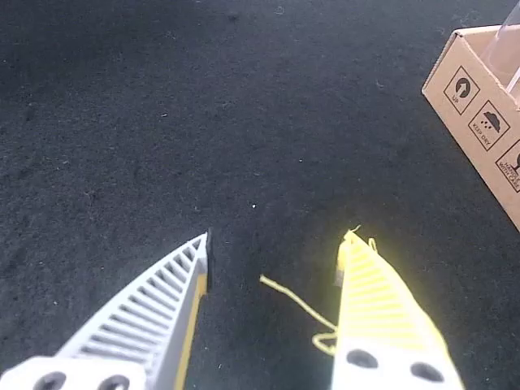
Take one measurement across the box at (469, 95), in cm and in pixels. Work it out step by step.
Physical span ~ 11.0 cm
Edge pixels: (454, 32), (494, 194)
Apparent span = sqrt((494 - 454)**2 + (194 - 32)**2) = 167 px
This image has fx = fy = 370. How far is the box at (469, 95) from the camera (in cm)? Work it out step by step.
Distance = focal length * physical span / apparent span = 370 * 11.0 / 167 = 24.4 cm
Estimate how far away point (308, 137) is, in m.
0.266
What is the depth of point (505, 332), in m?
0.191
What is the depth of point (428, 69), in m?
0.322
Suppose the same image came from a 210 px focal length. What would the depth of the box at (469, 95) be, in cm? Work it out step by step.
Distance = focal length * physical span / apparent span = 210 * 11.0 / 167 = 13.8 cm
